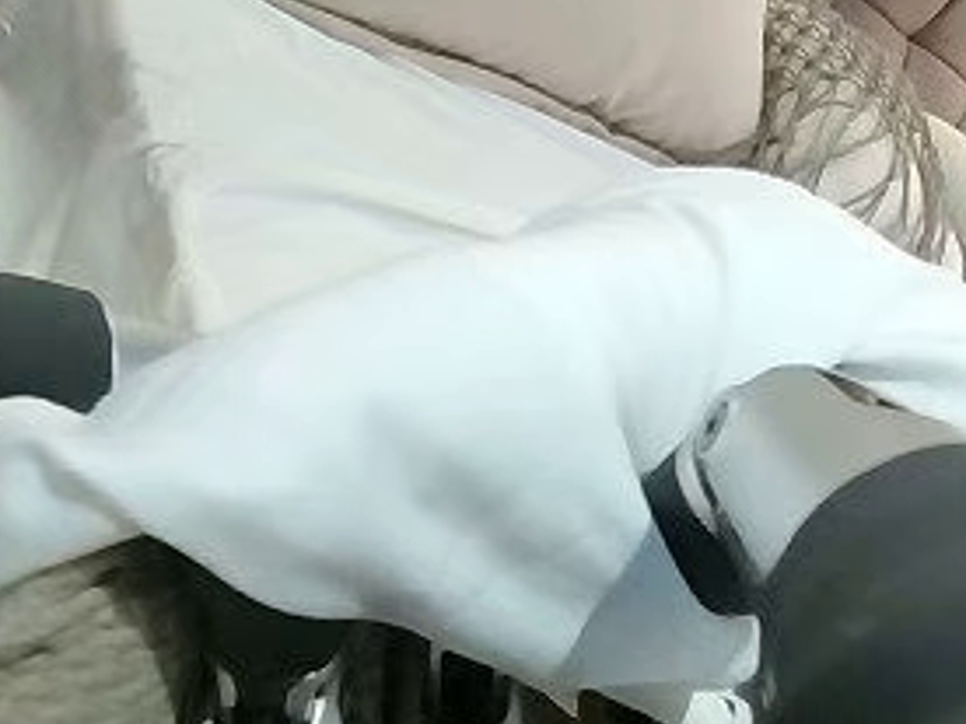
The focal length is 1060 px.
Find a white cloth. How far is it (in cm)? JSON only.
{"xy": [414, 445], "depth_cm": 9.1}
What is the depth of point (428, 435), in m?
0.091
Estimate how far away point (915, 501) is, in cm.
7.2
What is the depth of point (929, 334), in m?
0.116
